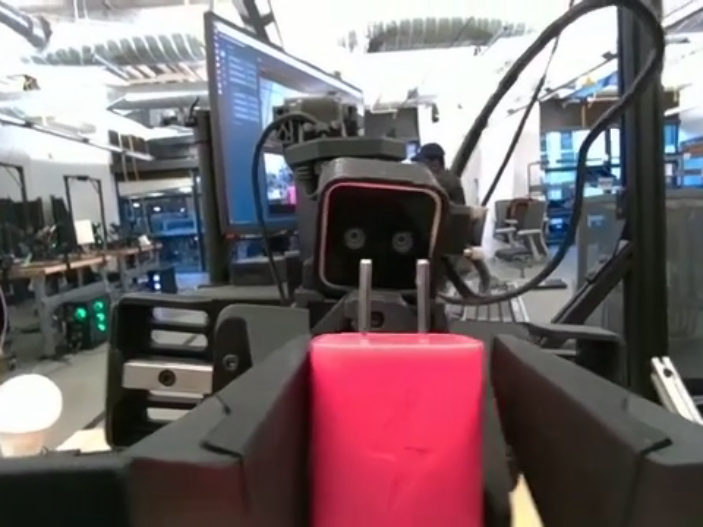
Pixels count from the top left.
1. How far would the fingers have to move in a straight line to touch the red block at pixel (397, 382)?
Approximately 22 millimeters.
